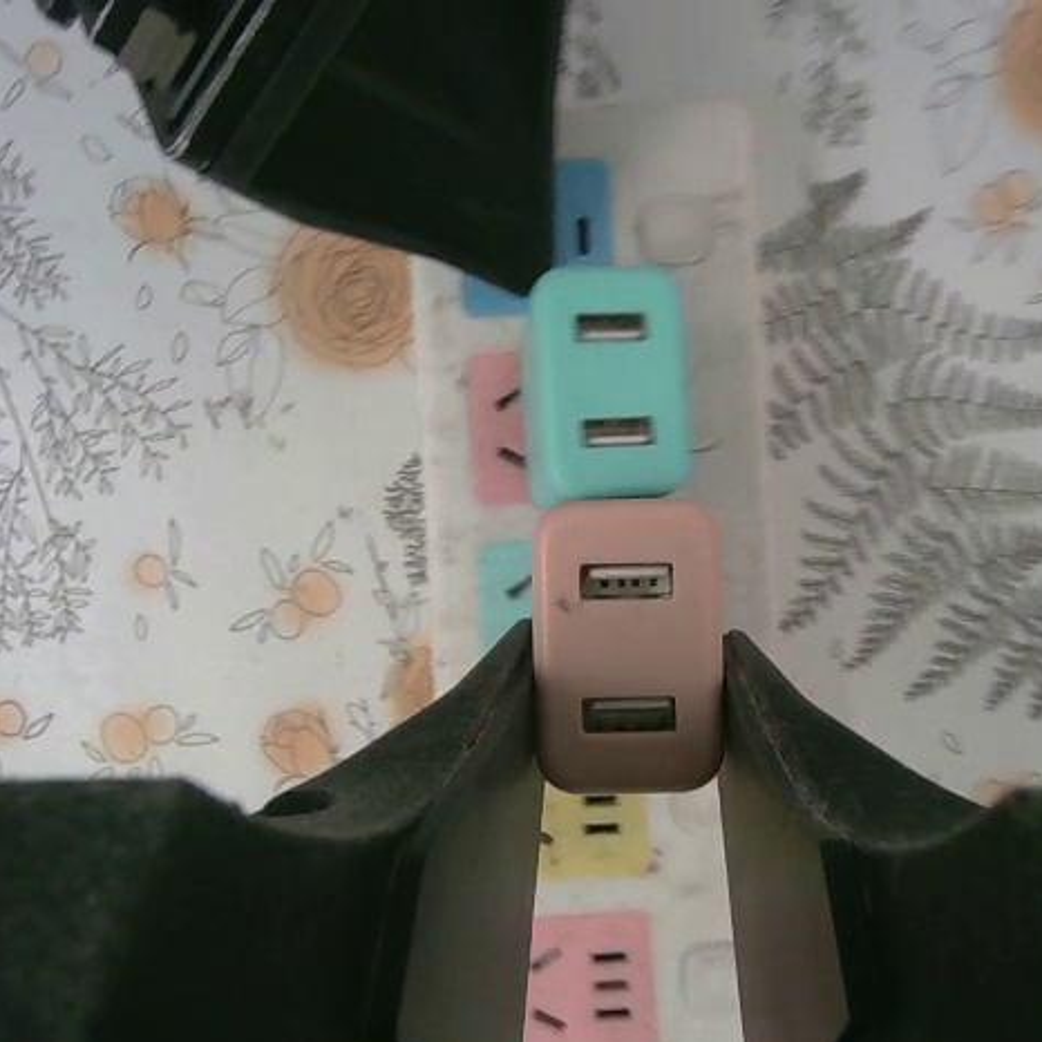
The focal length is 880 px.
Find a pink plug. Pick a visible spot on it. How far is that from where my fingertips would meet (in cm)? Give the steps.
Where the fingertips would meet: pixel (633, 646), depth ≈ 14.9 cm
Pink plug: pixel (627, 582), depth ≈ 11.3 cm
Forward = object depth - fingertip depth = 11.3 - 14.9 = -3.6 cm
Right of the fingertips ≈ 0.0 cm
Down from the fingertips ≈ -1.3 cm
Distance = √(forward² + right² + down²) = √((-3.6)² + 0.0² + (-1.3)²) = 3.8 cm
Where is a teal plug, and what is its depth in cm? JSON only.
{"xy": [609, 414], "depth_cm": 14.8}
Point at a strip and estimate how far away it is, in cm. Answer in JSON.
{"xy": [721, 202], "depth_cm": 19.6}
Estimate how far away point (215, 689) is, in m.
0.223
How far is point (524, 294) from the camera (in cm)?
18.9
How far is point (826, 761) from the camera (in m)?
0.087
